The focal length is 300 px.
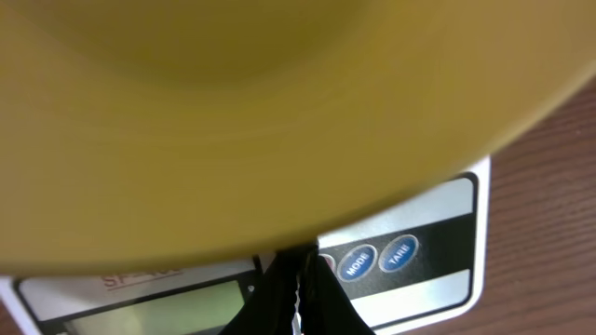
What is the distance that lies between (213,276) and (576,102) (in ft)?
0.505

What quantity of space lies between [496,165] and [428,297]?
0.060m

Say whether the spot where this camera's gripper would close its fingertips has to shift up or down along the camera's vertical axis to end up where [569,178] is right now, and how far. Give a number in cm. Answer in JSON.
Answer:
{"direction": "up", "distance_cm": 2.9}

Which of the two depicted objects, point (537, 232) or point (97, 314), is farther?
point (537, 232)

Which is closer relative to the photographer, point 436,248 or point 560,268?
point 436,248

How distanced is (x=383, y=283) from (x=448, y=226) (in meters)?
0.029

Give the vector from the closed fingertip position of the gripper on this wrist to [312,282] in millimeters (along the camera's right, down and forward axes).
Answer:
(4, -4, -17)

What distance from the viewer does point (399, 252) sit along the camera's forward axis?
0.101 m

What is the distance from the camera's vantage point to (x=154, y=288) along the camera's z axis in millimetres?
91

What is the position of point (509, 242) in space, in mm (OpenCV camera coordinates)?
(91, 33, 130)

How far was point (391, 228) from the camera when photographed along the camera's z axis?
98 mm

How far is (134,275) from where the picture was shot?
89mm

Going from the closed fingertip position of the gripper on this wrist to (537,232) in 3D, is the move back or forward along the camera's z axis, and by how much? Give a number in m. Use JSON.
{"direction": "forward", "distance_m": 0.036}

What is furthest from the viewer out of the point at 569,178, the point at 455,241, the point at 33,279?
the point at 569,178

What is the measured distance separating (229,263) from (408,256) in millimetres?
59

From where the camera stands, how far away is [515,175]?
0.407 feet

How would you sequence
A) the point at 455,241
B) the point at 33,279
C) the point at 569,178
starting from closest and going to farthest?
the point at 33,279
the point at 455,241
the point at 569,178

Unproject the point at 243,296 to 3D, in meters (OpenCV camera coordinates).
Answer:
(-0.018, 0.041, 0.097)

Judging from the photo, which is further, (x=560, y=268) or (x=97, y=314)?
(x=560, y=268)

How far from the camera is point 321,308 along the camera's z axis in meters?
0.064

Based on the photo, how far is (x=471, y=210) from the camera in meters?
0.101

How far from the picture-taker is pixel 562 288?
140 millimetres

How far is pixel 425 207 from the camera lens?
97mm

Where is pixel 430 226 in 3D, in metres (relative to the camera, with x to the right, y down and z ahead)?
(0.043, 0.020, 0.100)

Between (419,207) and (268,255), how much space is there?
0.050 meters

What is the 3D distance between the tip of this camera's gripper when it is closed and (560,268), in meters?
0.128
